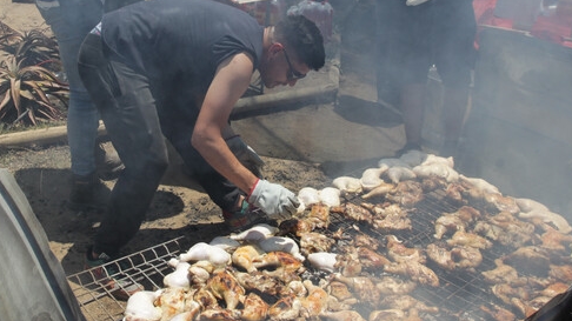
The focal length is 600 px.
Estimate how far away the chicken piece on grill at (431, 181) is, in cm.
370.3
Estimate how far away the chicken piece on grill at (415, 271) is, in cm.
287.1
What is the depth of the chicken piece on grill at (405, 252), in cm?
302.5
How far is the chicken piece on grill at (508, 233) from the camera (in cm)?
325.4
